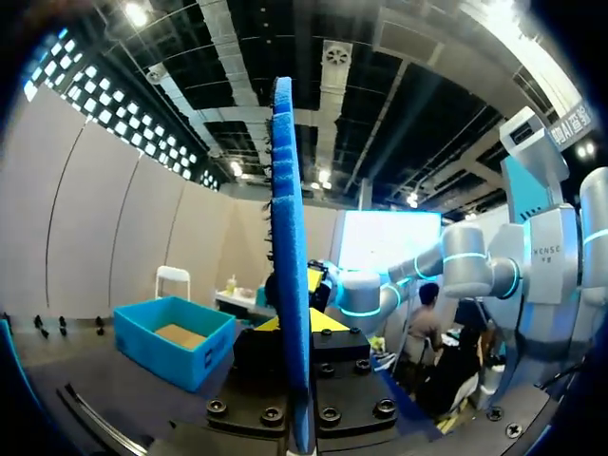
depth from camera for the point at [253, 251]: 2.61 m.
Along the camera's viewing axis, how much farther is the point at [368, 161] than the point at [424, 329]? 4.72 m.
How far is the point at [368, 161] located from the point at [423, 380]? 6.31 m.
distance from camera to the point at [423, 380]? 1.32 m.
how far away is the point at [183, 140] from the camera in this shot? 5.95 m.
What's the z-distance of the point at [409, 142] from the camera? 4.80 m.
